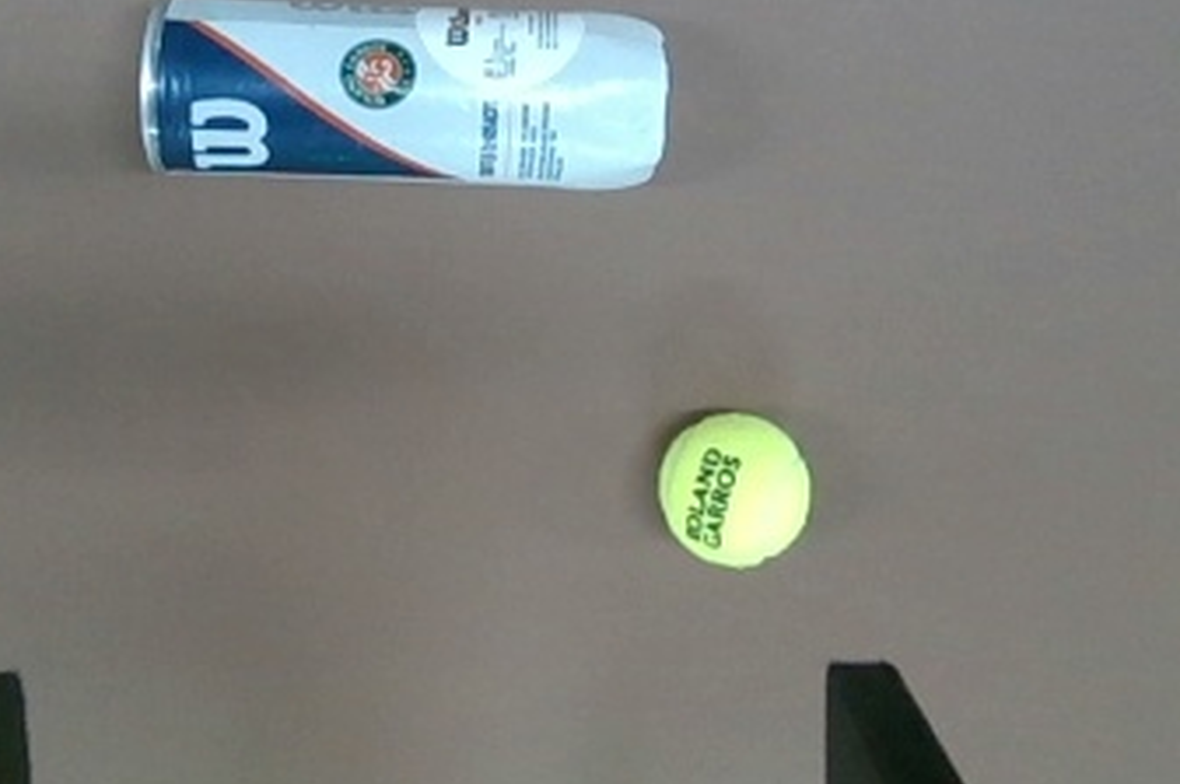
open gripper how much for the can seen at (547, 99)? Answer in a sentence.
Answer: The span of the can seen at (547, 99) from edge to edge is 2.7 in.
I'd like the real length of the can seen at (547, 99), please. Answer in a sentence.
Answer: Physically, the can seen at (547, 99) is about 8.2 in in length.
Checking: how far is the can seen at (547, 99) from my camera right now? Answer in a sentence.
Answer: The estimated depth of the can seen at (547, 99) from the camera is 21.5 in.
